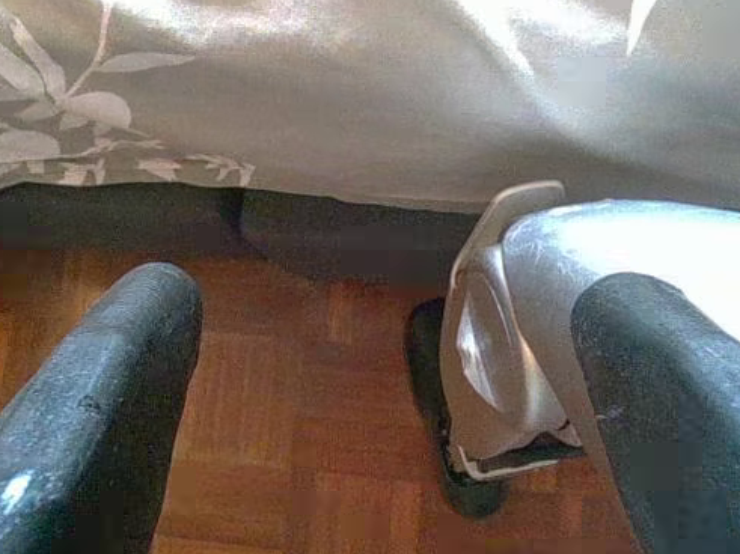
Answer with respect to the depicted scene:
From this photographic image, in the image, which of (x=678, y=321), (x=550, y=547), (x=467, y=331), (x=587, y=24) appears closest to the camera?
(x=678, y=321)

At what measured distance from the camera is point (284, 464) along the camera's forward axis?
0.653 m

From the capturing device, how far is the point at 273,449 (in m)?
0.653

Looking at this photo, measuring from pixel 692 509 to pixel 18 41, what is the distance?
23.3 cm

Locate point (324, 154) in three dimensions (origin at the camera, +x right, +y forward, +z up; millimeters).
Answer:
(-20, 261, 53)

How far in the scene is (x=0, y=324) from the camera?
0.663 meters

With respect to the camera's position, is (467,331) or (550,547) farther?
(550,547)

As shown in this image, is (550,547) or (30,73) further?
(550,547)

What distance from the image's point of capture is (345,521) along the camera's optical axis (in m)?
0.649

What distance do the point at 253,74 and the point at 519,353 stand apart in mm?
130

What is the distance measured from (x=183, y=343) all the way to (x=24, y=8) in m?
0.168

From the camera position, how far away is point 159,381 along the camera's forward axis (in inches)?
3.02

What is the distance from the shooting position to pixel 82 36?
0.656 feet

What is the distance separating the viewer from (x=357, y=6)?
188 mm

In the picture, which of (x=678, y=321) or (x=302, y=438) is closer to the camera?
(x=678, y=321)

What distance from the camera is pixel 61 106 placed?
0.235 meters

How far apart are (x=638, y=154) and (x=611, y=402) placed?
0.560ft

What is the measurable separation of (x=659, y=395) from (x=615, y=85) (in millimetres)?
156

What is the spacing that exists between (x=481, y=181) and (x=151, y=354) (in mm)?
219

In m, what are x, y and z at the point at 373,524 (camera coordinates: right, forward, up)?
(0.002, 0.648, -0.263)

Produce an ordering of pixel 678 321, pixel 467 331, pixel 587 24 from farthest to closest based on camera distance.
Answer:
pixel 467 331 > pixel 587 24 > pixel 678 321

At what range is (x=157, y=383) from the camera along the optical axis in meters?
0.076

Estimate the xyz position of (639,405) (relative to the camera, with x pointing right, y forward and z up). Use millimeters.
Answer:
(36, 84, -17)
